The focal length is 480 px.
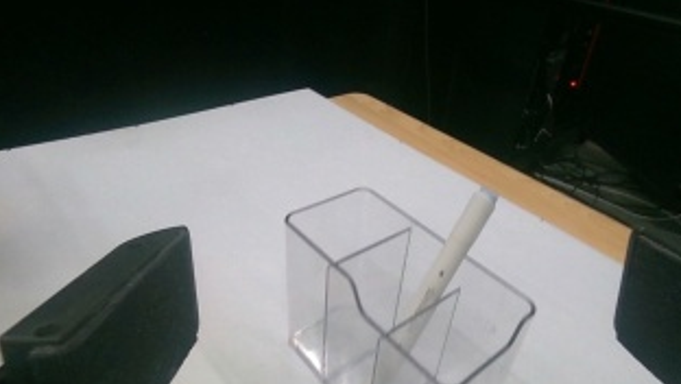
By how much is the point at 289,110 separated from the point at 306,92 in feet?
0.249

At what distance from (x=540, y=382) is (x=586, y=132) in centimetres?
195.0

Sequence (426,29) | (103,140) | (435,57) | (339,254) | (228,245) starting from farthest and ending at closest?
1. (435,57)
2. (426,29)
3. (103,140)
4. (228,245)
5. (339,254)

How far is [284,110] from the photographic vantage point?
0.658 meters

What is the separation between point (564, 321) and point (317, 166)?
29.3cm

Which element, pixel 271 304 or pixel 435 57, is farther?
pixel 435 57

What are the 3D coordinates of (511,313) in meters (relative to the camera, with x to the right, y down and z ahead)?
(0.083, 0.059, 0.225)

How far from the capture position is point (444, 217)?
0.459 m

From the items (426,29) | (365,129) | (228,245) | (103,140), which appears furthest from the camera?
(426,29)

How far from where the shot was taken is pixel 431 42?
1.578 m

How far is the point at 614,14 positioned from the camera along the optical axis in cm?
102.7

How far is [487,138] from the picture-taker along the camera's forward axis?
183.2cm

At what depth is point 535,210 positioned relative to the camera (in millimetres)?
502

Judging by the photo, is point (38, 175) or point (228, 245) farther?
point (38, 175)

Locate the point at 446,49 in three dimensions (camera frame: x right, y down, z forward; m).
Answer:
(0.368, -0.494, 1.656)

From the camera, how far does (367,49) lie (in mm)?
1359

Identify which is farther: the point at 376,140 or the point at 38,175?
the point at 376,140

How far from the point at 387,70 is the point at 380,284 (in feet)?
4.156

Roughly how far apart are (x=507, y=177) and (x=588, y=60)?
1.668m

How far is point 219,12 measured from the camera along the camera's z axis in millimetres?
971

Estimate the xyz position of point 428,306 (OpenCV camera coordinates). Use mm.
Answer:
(46, 59, 240)

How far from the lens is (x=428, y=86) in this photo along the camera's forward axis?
1.662m

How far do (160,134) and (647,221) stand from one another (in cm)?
176.3
